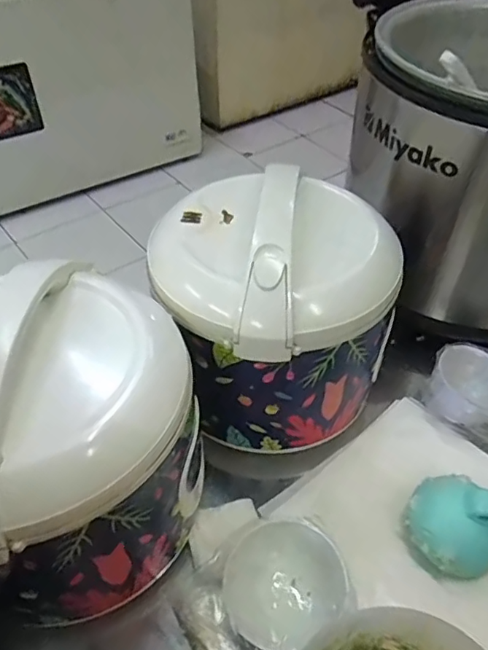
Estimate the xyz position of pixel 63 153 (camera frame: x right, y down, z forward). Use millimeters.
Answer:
(-791, -750, 2436)

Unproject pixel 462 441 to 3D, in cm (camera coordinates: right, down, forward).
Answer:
(25.3, 13.6, 60.2)

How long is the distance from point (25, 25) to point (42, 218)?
744 millimetres

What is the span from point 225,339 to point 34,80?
2189 mm

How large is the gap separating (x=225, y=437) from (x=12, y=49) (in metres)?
2.099

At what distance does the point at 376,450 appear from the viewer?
1.976 feet

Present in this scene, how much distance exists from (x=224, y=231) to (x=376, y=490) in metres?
0.320

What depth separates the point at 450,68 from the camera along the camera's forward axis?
0.514 metres

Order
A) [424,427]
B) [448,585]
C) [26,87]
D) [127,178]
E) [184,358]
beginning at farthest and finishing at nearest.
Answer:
[127,178] → [26,87] → [424,427] → [448,585] → [184,358]

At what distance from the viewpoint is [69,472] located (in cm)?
35.7

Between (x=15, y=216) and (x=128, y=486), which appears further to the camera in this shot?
(x=15, y=216)

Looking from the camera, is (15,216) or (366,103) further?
(15,216)

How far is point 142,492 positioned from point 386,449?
1.052 feet

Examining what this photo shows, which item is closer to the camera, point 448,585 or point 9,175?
point 448,585

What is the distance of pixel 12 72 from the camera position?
2.172 m

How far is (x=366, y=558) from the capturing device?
500mm

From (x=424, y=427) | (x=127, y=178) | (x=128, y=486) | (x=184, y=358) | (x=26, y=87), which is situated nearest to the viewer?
(x=128, y=486)

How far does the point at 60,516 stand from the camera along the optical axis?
34.7cm

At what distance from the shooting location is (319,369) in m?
0.491

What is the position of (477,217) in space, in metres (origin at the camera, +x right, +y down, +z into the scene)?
(0.282, -0.129, 0.642)

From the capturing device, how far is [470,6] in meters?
0.740

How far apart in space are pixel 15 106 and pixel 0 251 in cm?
58.5

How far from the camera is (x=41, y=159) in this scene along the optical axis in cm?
239.3
